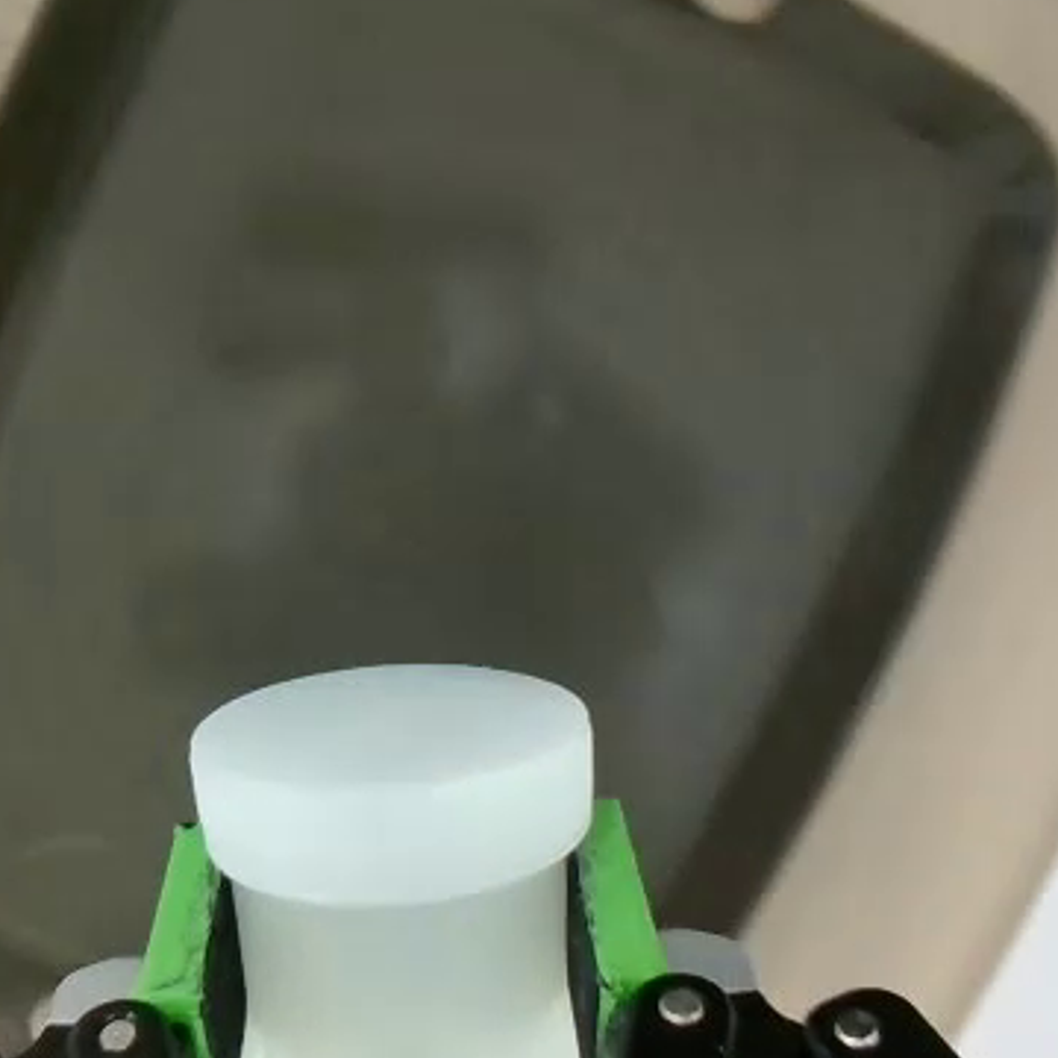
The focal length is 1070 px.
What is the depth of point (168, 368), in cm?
28.9
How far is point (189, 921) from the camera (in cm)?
12.5
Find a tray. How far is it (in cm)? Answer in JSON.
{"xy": [421, 289], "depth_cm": 28.0}
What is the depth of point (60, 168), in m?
0.272
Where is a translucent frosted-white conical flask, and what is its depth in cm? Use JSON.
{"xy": [395, 809], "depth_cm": 11.7}
